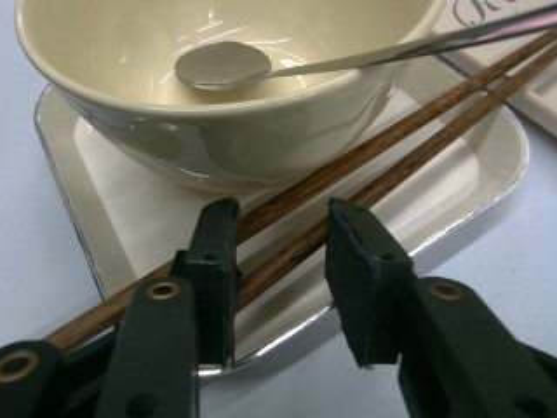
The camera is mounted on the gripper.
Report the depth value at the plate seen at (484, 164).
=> About 5.7 in.
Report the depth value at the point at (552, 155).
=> About 6.0 in.
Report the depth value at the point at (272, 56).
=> About 6.5 in.
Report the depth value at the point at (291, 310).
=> About 4.8 in.
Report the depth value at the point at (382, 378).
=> About 4.4 in.
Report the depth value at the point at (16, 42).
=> About 8.0 in.
